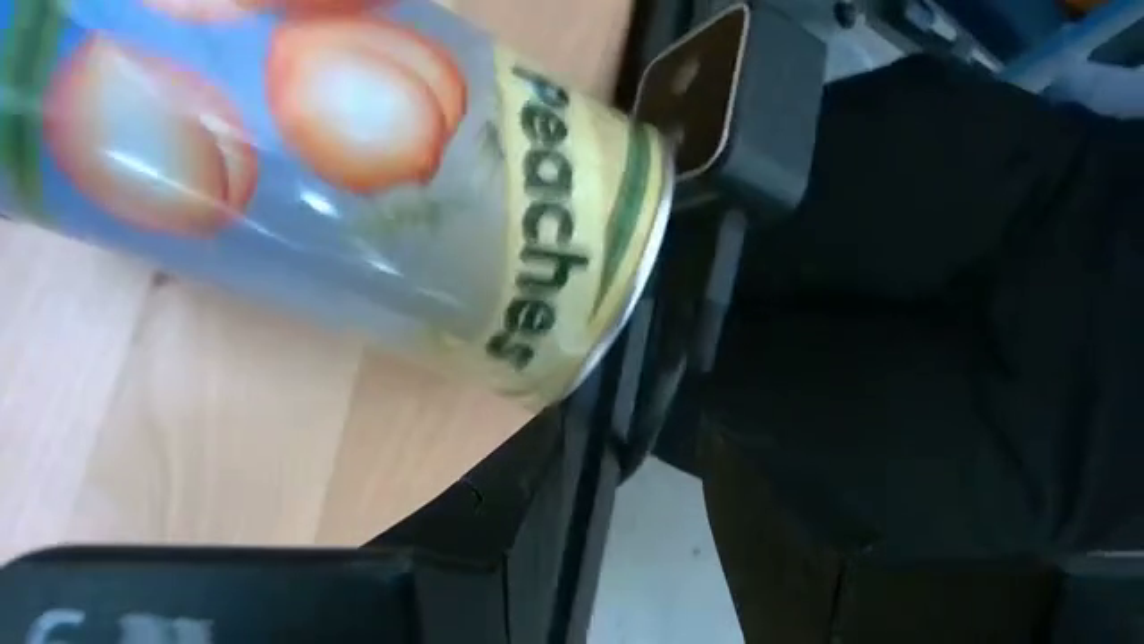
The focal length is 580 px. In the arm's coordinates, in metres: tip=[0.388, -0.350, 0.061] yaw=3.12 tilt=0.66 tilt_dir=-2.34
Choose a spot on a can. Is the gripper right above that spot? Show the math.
Can: at (315, 149)
Going straight down, the gripper lands at: (518, 419)
Offset right in the image ≈ -0.057 m
Offset up in the image ≈ 0.041 m
Image right, in the arm's axes = (cos(yaw), sin(yaw)) = (cos(3.12), sin(3.12)) = (-1.000, 0.022)
Image up, in the arm's axes = (-sin(yaw), cos(yaw)) = (-0.022, -1.000)
Move = offset right × image right + offset up × image up = -0.057 × (-1.000, 0.022) + 0.041 × (-0.022, -1.000) = (0.056, -0.042) m
Goal = tip + move = (0.388, -0.350) + (0.056, -0.042) = (0.444, -0.392) m
Distance to move = √(0.056² + (-0.042)²) = 0.070 m
Lined up (within 0.02 m)? 0.070 ≥ 0.02, so no
